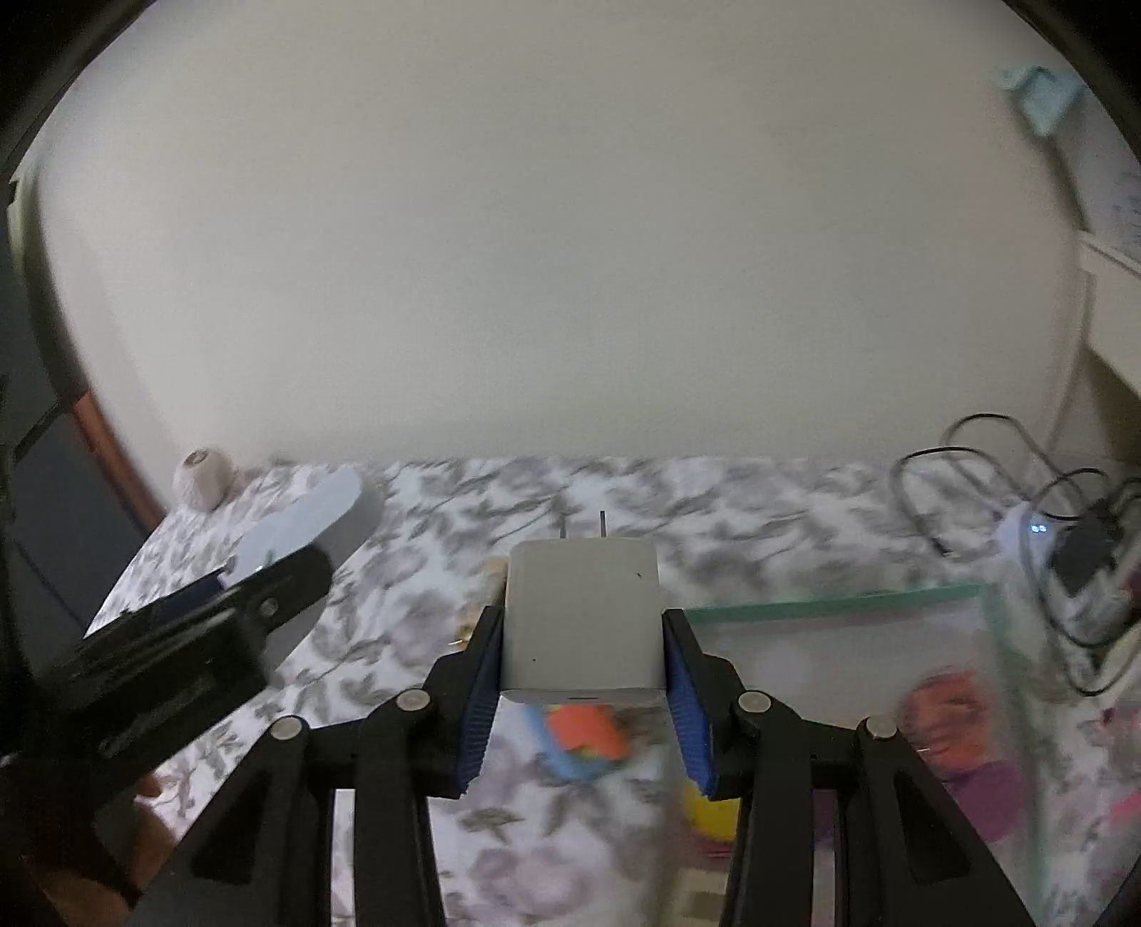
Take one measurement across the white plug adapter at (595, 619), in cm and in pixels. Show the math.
Actual size ~ 3.9 cm
Edge pixels: (504, 616), (661, 622)
Size in pixels = sqrt((661 - 504)**2 + (622 - 616)**2) = 157 px
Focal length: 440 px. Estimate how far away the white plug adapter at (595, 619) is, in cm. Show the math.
Distance from the camera = focal length * actual size / size in pixels = 440 * 3.9 / 157 = 10.9 cm
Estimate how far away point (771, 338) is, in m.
0.34
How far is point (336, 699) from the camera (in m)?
0.27
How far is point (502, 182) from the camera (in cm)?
30.3
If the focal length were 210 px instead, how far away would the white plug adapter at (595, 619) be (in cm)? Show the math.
Distance from the camera = focal length * actual size / size in pixels = 210 * 3.9 / 157 = 5.2 cm
